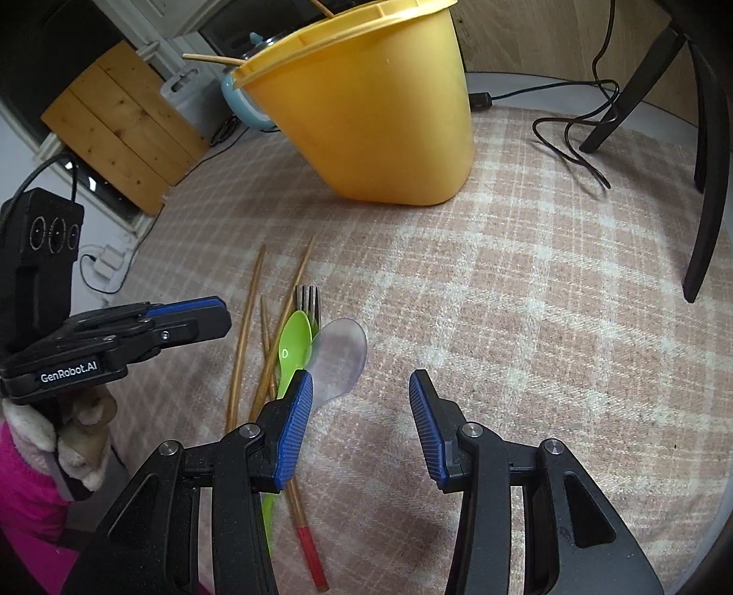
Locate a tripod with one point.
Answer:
[706, 151]

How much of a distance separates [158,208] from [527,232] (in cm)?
71.5

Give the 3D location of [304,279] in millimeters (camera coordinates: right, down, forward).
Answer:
(-43, -19, 211)

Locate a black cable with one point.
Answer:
(563,138)

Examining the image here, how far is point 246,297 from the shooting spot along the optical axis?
0.230m

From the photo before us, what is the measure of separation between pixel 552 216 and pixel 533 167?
0.178 ft

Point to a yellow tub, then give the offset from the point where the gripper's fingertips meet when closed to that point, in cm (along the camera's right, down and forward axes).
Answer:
(380,114), offset (0.9, -14.0, 0.0)

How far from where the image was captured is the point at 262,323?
0.675 feet

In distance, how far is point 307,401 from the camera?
4.20 inches

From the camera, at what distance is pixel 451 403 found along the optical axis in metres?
0.092

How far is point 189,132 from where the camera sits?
51.5 centimetres

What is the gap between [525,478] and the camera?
2.45 inches

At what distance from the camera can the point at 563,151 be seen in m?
0.167

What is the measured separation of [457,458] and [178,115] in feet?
2.663

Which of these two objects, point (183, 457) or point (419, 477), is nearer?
point (183, 457)

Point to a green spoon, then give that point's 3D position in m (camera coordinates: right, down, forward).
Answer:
(293, 347), at (-0.044, 0.027, 0.176)

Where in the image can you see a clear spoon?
[341,357]

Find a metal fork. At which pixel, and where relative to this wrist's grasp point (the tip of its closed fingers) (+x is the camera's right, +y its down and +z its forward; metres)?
(307, 298), offset (-0.039, -0.041, 0.067)

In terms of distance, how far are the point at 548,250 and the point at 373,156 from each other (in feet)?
0.409

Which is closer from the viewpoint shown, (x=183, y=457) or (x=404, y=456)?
(x=183, y=457)

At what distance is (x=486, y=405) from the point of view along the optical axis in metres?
0.126

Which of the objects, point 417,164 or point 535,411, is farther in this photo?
point 417,164

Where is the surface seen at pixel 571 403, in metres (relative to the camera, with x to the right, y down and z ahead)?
(0.105, 0.049, 0.106)
